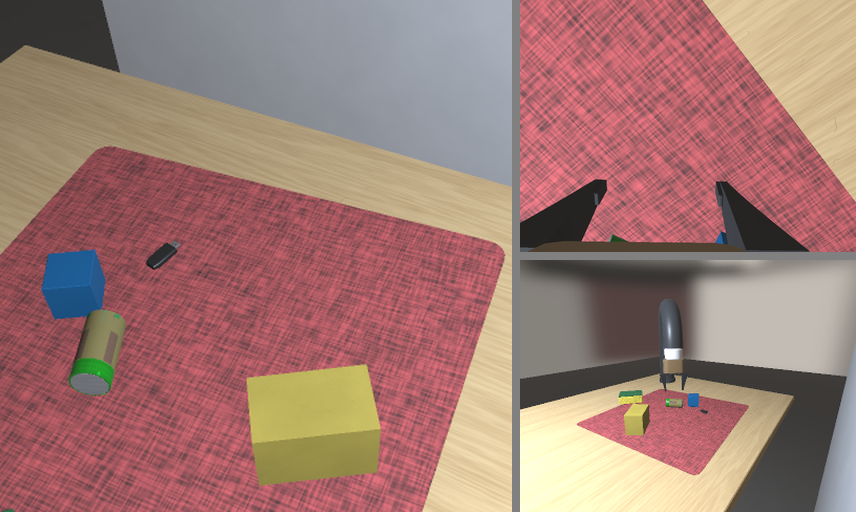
The estimated depth of the surface at (586, 120) from the camera is 20cm.
The photo places the surface at (733, 153) at a depth of 20cm.
The distance separating the surface at (655, 122) and the surface at (833, 221) is roughly 16cm.
Weighing the surface at (833, 221) against the surface at (577, 16) for camera distance, the nearer is the surface at (577, 16).
